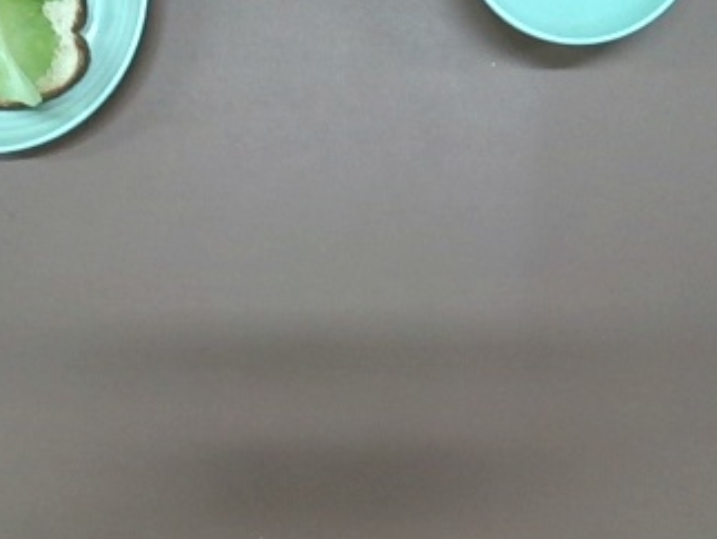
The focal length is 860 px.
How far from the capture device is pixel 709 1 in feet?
1.691

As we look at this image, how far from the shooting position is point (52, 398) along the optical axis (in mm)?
541

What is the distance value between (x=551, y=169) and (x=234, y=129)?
0.633 feet

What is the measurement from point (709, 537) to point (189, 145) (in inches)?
16.24

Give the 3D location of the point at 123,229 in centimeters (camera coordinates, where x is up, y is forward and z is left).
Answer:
(2.4, 52.9, 14.5)

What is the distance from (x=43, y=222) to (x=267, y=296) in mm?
146

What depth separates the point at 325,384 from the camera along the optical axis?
537 mm

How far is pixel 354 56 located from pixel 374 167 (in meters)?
0.067

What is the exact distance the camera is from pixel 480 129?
0.522 meters

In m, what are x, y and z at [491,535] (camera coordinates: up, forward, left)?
(-0.172, 0.548, -0.086)

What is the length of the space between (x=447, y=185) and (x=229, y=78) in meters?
0.146

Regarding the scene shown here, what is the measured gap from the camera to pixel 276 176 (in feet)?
1.721

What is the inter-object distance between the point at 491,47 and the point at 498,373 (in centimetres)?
19.8

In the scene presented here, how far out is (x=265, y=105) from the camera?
1.709 ft

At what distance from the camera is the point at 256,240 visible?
528 millimetres

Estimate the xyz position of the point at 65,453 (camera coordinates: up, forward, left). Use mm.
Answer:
(-119, 544, 189)

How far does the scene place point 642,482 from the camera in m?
0.545

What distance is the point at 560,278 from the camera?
53.1 cm
